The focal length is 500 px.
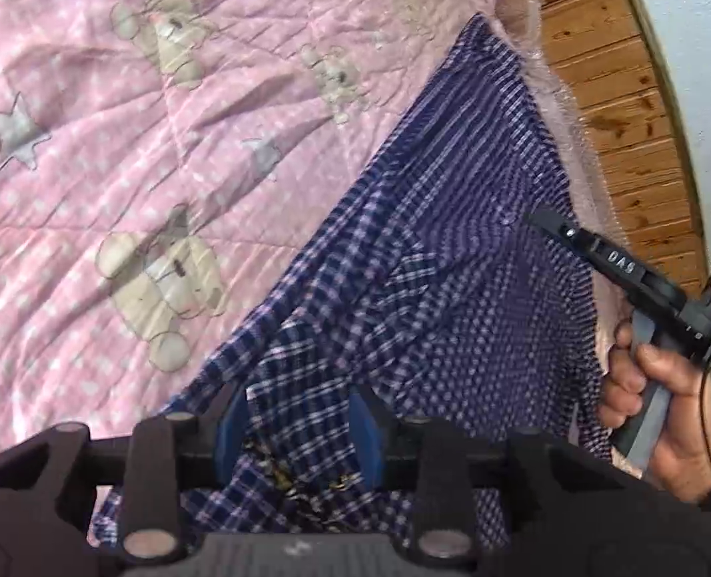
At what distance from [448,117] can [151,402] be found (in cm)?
35.4

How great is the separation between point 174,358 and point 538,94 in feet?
2.169

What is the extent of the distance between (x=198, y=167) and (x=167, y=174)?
19 mm

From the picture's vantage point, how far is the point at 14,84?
163 mm

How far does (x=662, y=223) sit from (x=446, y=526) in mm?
951

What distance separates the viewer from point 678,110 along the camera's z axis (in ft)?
2.092

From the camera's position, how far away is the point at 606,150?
74.3 cm

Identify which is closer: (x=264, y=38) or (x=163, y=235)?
(x=163, y=235)

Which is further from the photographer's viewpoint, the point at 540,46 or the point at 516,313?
the point at 540,46

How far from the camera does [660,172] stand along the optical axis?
730 mm

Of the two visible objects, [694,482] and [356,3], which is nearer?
[694,482]

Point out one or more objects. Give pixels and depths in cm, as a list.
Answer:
- pink quilt [30,150]: 16.9 cm
- checked shirt [436,257]: 37.7 cm

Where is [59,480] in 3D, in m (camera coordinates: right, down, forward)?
(-0.048, 0.032, 0.067)

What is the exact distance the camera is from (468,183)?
43.8cm

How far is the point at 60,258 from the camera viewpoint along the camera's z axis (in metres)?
0.177

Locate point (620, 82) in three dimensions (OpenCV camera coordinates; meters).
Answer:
(0.415, -0.310, 0.638)

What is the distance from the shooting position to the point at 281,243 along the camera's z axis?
0.270 metres

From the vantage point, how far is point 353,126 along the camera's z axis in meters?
0.334
